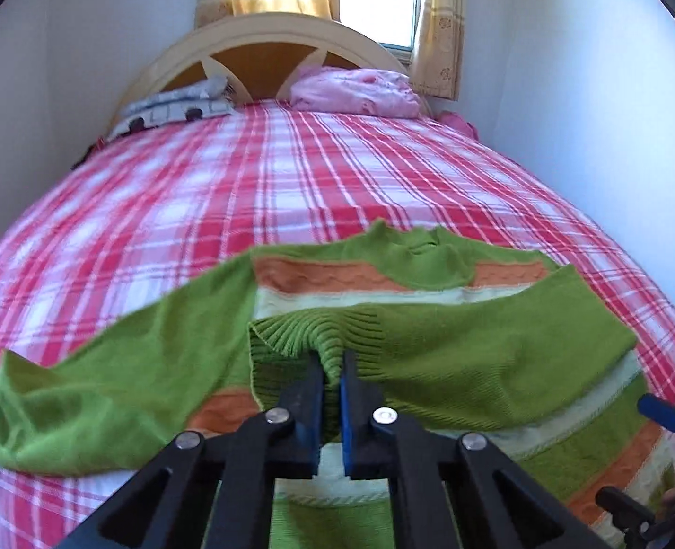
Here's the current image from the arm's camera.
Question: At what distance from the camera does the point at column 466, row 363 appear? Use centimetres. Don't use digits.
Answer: seventeen centimetres

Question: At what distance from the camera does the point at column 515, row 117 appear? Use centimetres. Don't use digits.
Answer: one hundred fifty centimetres

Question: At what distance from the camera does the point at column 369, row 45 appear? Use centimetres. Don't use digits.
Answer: one hundred nineteen centimetres

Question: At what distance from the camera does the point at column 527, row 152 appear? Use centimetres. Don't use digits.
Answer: one hundred forty-eight centimetres

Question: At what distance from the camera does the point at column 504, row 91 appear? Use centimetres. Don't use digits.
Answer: one hundred fifty-one centimetres

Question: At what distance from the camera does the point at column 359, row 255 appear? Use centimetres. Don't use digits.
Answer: twenty-eight centimetres

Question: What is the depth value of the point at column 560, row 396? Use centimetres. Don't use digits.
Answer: seventeen centimetres

